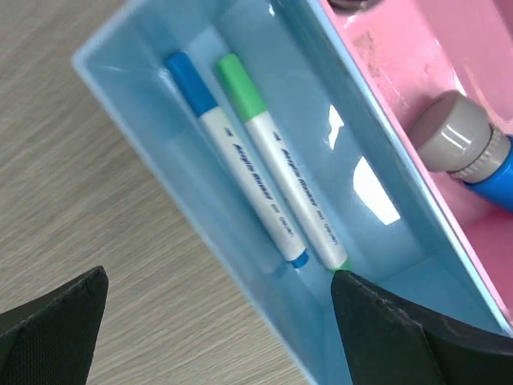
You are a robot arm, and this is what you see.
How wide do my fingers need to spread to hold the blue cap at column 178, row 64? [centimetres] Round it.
About 1 centimetre, judging by the image.
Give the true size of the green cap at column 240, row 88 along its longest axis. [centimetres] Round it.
I make the green cap at column 240, row 88 about 3 centimetres.
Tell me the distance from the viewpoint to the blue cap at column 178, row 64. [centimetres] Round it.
Roughly 17 centimetres.
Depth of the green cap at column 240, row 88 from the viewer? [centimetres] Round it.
Somewhere near 17 centimetres.
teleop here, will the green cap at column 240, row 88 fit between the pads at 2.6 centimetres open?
yes
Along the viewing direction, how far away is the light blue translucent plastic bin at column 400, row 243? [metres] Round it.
Close to 0.20 metres.
